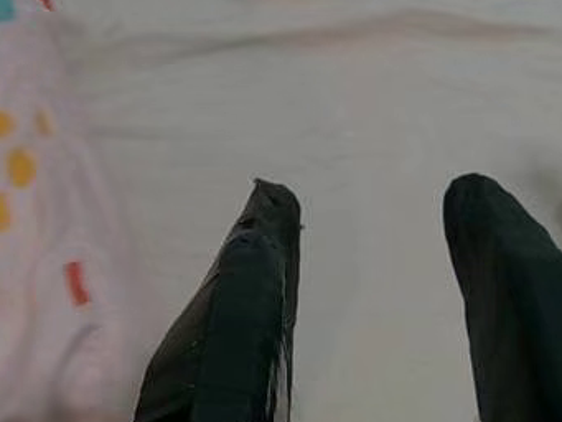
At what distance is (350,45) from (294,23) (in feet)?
0.146

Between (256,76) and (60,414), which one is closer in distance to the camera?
(60,414)

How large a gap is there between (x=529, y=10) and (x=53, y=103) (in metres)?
0.342

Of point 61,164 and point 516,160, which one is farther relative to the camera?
point 516,160

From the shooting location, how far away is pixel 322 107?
17.23 inches

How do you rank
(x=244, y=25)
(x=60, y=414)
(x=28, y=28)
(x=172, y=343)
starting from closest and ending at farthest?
(x=172, y=343) < (x=60, y=414) < (x=28, y=28) < (x=244, y=25)

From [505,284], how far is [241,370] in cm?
3.3

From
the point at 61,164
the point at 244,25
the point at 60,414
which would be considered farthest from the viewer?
the point at 244,25

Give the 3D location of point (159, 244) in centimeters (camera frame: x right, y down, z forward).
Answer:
(-7.0, 1.9, 39.4)

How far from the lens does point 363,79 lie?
447 mm

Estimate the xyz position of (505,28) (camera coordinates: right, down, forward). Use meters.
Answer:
(0.160, -0.130, 0.465)

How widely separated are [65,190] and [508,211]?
232mm

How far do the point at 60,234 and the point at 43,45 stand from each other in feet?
0.404

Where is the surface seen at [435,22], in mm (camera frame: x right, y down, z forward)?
(112, -135, 470)

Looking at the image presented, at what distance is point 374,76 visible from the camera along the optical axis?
17.65 inches

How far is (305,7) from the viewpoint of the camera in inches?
18.88

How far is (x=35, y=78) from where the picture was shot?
31.7 centimetres

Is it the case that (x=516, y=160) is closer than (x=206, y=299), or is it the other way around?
(x=206, y=299)

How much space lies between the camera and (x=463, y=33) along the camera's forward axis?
464mm

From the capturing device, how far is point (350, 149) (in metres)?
0.421

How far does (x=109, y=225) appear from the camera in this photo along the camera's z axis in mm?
300

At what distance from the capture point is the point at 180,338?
7.4cm

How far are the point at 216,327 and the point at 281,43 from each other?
41.3 cm
